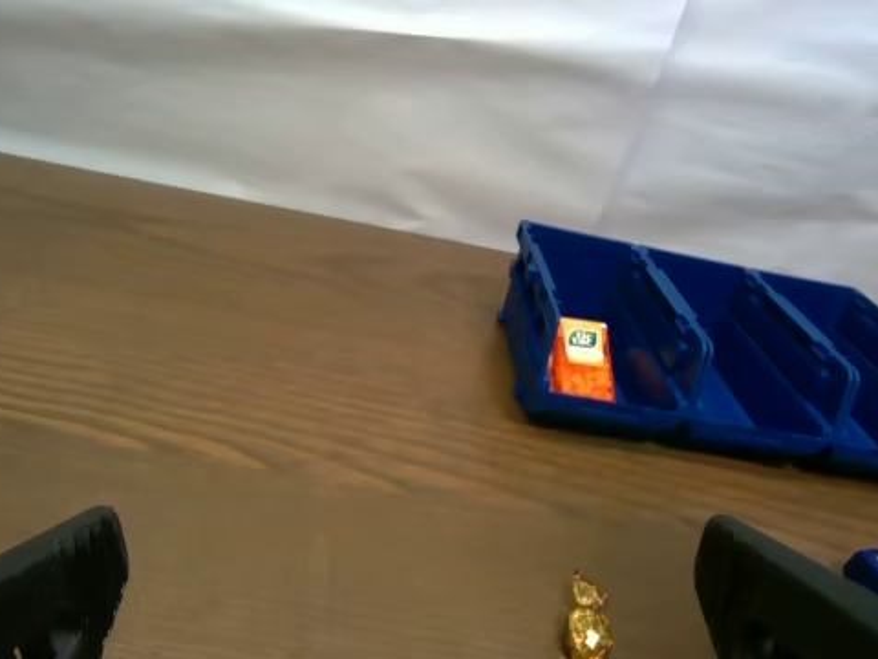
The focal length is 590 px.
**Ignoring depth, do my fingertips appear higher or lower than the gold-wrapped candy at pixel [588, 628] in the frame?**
Higher.

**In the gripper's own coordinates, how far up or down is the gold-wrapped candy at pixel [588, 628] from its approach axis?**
Down 6.3 inches.

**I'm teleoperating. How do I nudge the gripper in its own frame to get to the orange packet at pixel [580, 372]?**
Right 4.0 inches, down 4.8 inches and forward 10.6 inches.

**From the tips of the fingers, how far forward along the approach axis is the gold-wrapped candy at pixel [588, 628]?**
4.3 inches.

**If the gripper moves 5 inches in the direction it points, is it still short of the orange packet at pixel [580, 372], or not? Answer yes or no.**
Yes.

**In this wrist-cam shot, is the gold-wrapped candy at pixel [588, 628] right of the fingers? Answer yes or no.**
Yes.

